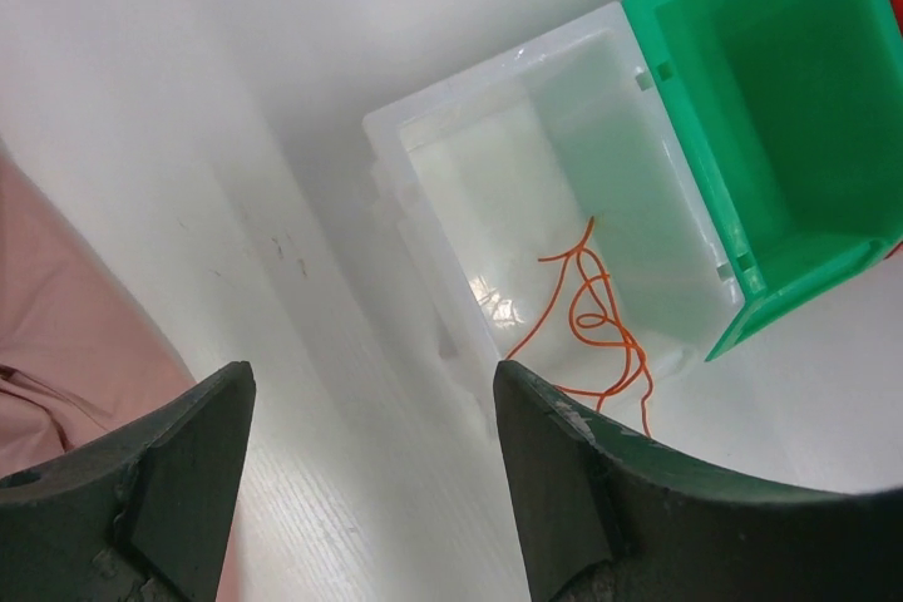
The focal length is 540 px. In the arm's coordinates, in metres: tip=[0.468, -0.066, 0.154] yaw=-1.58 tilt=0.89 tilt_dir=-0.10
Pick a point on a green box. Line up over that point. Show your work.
Green box: pixel (775, 69)
Where the gripper would land: (344, 337)
Error right in the image ≈ 0.242 m
Error up in the image ≈ 0.149 m
Image right, in the arm's axes = (cos(yaw), sin(yaw)) = (cos(-1.58), sin(-1.58)) = (-0.009, -1.000)
Image up, in the arm's axes = (-sin(yaw), cos(yaw)) = (1.000, -0.009)
Move = error right * image right + error up * image up = 0.242 * (-0.009, -1.000) + 0.149 * (1.000, -0.009) = (0.147, -0.243) m
New position = tip + move = (0.468, -0.066) + (0.147, -0.243) = (0.615, -0.309) m
Distance to move = sqrt(0.147^2 + (-0.243)^2) = 0.284 m
Lined up to begin with (within 0.02 m)? 0.284 >= 0.02, so no
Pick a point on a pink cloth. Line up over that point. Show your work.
Pink cloth: pixel (6, 360)
Where the gripper would land: (344, 337)
Error right in the image ≈ -0.150 m
Error up in the image ≈ -0.006 m
Image right, in the arm's axes = (cos(yaw), sin(yaw)) = (cos(-1.58), sin(-1.58)) = (-0.009, -1.000)
Image up, in the arm's axes = (-sin(yaw), cos(yaw)) = (1.000, -0.009)
Move = error right * image right + error up * image up = -0.150 * (-0.009, -1.000) + (-0.006) * (1.000, -0.009) = (-0.005, 0.150) m
New position = tip + move = (0.468, -0.066) + (-0.005, 0.150) = (0.463, 0.084) m
Distance to move = sqrt((-0.005)^2 + 0.150^2) = 0.150 m
Lined up to begin with (within 0.02 m)? 0.150 >= 0.02, so no
